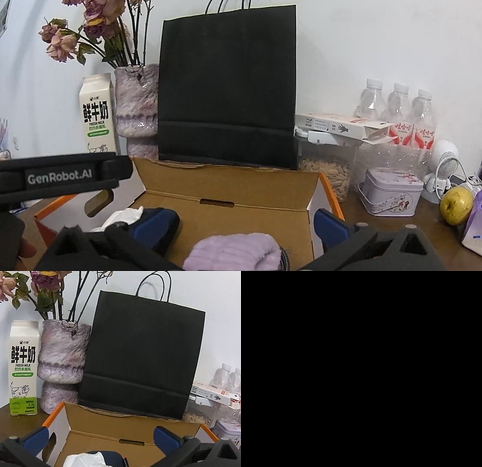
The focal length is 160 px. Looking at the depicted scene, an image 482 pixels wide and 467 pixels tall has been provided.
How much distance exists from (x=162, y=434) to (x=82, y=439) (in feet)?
0.830

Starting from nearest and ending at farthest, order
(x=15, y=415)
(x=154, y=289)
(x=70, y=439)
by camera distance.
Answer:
(x=70, y=439), (x=15, y=415), (x=154, y=289)

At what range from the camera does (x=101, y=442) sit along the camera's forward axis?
0.326m

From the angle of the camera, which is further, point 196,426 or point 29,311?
point 29,311

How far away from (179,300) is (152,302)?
159 millimetres

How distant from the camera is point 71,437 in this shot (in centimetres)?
31.8

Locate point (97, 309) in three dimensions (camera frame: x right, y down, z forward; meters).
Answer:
(-0.051, -0.140, 0.362)

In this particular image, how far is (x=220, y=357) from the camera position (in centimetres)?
47.3

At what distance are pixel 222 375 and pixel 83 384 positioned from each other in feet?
1.388

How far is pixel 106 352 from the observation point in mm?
372

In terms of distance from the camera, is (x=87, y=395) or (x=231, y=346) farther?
(x=231, y=346)

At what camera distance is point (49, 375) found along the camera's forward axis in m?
0.360

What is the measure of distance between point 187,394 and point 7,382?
601mm

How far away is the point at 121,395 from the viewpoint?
1.248ft

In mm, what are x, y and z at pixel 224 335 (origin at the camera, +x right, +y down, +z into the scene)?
(350, -119, 462)

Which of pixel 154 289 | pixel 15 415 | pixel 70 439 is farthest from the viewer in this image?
pixel 154 289

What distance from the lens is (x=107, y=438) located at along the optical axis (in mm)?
341

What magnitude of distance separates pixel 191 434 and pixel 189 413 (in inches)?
2.36

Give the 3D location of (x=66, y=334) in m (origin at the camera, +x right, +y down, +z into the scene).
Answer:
(-0.121, -0.080, 0.354)

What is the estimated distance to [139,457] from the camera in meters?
0.299

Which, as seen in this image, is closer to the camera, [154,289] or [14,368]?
[14,368]

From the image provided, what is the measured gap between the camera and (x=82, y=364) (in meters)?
0.396

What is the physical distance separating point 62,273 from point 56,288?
3.8cm
